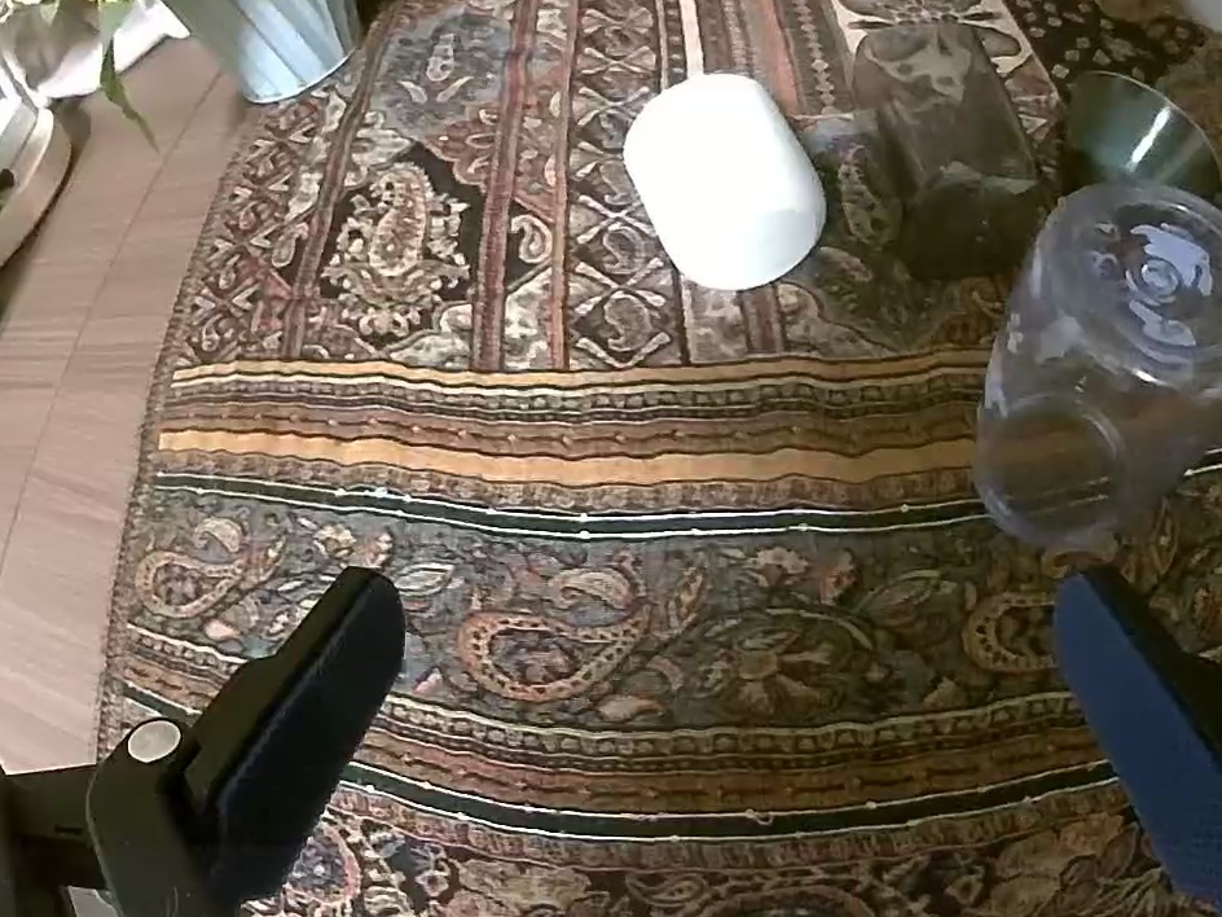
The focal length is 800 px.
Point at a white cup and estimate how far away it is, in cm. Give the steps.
Pixel: (726, 181)
Edge pixels: (677, 85), (773, 278)
Size in pixels = sqrt((773 - 677)^2 + (278 - 85)^2) = 216 px
Physical size ≈ 8.3 cm
Depth = focal length * physical size / size in pixels = 800 * 8.3 / 216 = 30.7 cm
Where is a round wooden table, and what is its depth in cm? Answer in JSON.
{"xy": [53, 376], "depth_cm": 34.3}
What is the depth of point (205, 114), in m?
0.452
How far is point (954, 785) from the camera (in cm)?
21.4
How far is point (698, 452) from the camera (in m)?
0.286
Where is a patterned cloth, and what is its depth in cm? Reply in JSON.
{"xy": [610, 453], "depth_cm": 28.8}
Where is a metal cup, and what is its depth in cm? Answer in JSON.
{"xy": [1141, 136], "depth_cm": 28.3}
